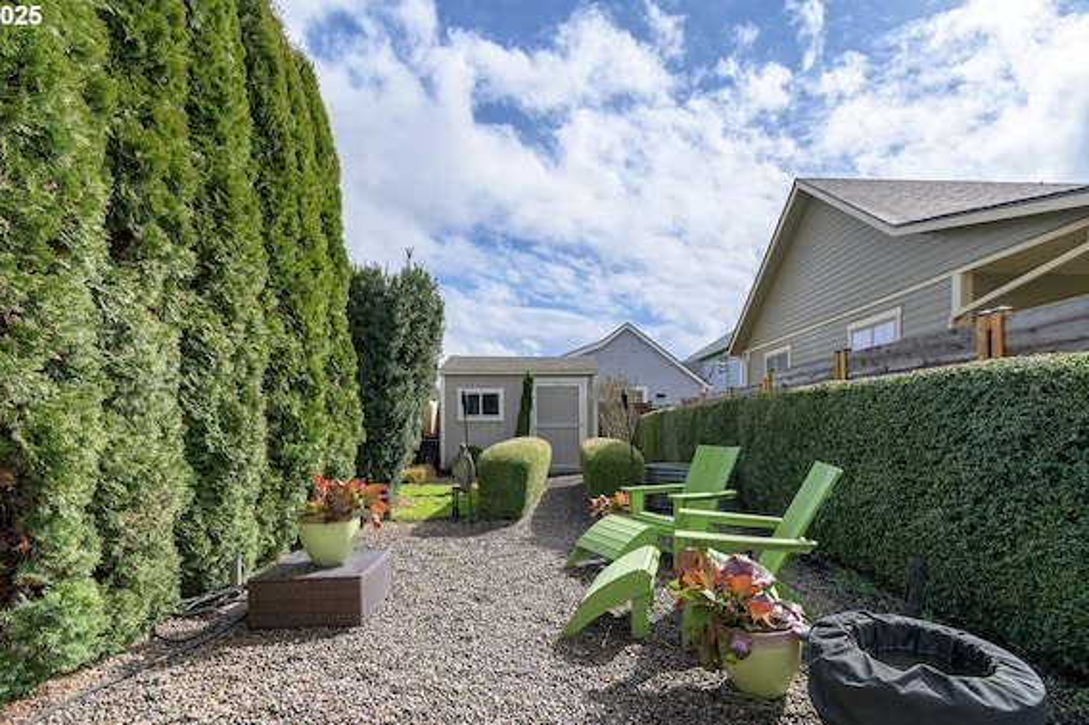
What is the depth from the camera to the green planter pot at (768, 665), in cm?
218.2
